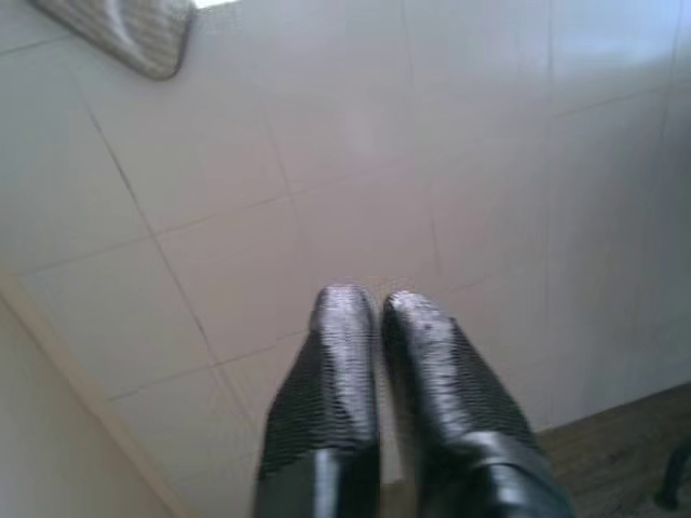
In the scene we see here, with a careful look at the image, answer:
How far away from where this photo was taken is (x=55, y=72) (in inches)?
18.93

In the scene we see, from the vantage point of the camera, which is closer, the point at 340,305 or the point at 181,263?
the point at 340,305

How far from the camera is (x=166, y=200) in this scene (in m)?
0.583

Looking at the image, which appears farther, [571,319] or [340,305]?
[571,319]

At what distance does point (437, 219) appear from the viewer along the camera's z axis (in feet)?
2.232

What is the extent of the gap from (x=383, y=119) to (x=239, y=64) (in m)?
0.194

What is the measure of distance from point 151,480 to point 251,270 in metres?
0.460

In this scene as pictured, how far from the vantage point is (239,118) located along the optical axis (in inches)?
21.58

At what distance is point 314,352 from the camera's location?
7.0cm

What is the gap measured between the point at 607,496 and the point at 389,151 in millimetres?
788

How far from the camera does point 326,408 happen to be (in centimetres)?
5.9

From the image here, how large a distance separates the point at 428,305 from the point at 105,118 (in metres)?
0.556

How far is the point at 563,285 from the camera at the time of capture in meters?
0.812

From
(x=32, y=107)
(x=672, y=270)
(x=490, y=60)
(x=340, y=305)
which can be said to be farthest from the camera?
(x=672, y=270)

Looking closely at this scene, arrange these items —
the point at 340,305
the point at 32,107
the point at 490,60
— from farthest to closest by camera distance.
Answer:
the point at 490,60 > the point at 32,107 > the point at 340,305

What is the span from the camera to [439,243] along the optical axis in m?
0.705

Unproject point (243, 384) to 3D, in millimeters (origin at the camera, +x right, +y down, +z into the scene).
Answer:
(-187, 225, 779)

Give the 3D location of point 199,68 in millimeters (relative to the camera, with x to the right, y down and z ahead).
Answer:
(-174, -221, 508)

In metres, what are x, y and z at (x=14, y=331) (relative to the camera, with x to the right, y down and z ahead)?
(-0.430, 0.095, 0.561)

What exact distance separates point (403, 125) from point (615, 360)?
716mm

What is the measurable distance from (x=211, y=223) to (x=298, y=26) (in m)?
0.280

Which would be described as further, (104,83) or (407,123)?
(407,123)

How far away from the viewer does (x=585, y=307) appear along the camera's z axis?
0.843 metres
